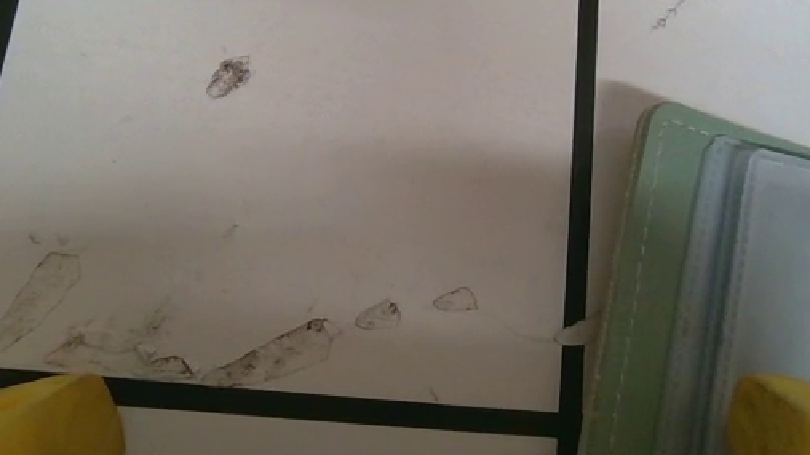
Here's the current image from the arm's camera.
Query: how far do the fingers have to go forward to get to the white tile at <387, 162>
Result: 28 millimetres
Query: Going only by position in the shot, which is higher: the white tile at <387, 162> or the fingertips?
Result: The white tile at <387, 162>
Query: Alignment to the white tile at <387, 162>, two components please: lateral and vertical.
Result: Left: 5 millimetres, up: 27 millimetres
